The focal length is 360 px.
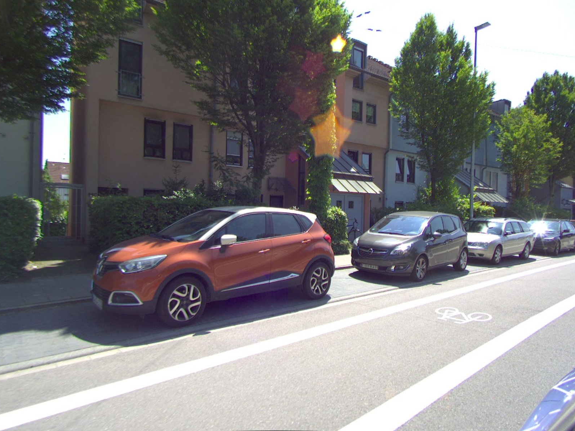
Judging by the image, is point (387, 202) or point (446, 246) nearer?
point (446, 246)

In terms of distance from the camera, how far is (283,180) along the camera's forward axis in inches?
686

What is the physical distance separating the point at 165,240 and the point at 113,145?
990 centimetres

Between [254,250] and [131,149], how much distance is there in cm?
1019

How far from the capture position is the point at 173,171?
47.3 feet

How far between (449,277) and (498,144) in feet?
67.2

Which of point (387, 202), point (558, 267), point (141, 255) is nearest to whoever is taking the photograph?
point (141, 255)

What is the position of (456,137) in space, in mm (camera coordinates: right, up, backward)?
(7833, 3475, -16695)

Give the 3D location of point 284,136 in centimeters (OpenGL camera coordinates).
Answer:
(-10, 250, -1165)

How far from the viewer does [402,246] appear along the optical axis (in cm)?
824

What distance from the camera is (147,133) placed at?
14.1 m

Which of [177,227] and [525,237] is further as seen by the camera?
[525,237]

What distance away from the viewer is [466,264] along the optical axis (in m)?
10.4

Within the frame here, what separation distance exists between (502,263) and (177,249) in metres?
11.2

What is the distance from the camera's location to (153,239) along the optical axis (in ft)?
16.8

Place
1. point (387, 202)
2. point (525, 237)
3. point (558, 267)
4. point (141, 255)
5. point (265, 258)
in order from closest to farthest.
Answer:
1. point (141, 255)
2. point (265, 258)
3. point (558, 267)
4. point (525, 237)
5. point (387, 202)

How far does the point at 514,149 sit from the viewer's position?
24240 mm

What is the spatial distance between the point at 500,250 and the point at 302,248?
8687 millimetres

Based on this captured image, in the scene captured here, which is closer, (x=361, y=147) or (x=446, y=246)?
(x=446, y=246)

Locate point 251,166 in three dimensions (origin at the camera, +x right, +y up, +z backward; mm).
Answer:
(-1155, 1524, -11411)

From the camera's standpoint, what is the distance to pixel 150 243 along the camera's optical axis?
4908 millimetres

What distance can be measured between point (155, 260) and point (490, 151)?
2989cm

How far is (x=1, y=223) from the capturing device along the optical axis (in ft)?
20.4
